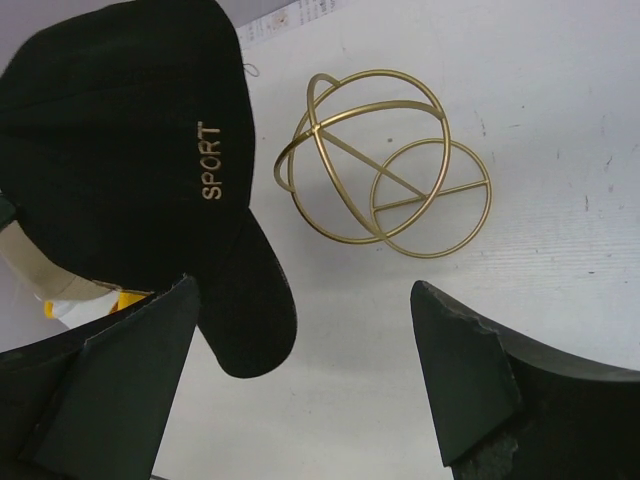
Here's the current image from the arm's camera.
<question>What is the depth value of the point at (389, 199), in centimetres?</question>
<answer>49.4</answer>
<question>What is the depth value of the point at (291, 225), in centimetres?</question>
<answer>56.3</answer>
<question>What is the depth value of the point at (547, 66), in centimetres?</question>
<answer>42.0</answer>
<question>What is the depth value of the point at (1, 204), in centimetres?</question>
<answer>21.9</answer>
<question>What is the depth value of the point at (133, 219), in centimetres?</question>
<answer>22.6</answer>
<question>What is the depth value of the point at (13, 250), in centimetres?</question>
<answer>68.7</answer>
